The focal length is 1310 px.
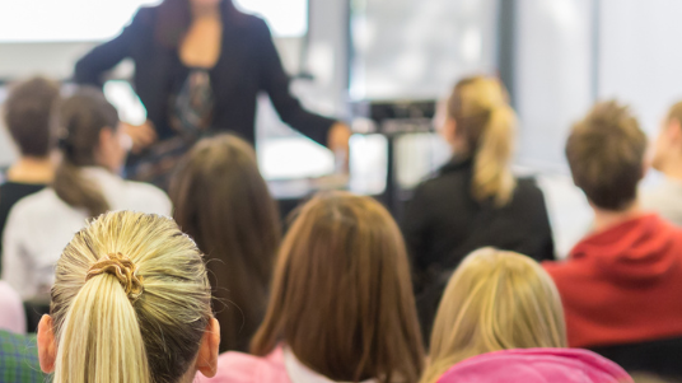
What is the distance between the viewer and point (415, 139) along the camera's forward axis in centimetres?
535

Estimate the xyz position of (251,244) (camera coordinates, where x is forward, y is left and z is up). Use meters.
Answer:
(2.78, 0.19, -0.11)

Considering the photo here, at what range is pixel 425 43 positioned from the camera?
7918mm

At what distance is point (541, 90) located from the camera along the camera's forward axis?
7.97 meters

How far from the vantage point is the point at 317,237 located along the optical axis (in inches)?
82.0

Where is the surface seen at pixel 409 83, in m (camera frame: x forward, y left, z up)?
(7.90, -0.40, 0.64)

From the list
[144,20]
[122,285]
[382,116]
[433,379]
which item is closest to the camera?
[122,285]

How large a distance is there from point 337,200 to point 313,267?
0.12 m

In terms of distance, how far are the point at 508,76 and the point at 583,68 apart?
630mm

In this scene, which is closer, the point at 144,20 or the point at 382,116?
the point at 144,20

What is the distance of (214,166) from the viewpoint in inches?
110

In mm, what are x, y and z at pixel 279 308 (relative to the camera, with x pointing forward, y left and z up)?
(2137, 101, -191)

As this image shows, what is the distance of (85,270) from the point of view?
125 centimetres

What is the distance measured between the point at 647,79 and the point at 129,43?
3563 millimetres

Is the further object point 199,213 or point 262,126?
point 262,126

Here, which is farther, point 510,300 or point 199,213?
point 199,213

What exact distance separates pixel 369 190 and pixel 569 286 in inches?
131

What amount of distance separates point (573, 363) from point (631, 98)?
5.77m

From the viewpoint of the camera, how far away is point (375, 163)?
775 cm

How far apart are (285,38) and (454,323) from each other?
17.8 feet

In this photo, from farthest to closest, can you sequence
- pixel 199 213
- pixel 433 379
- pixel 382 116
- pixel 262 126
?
pixel 262 126, pixel 382 116, pixel 199 213, pixel 433 379

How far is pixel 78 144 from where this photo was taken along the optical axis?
338cm

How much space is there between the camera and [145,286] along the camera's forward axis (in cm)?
122
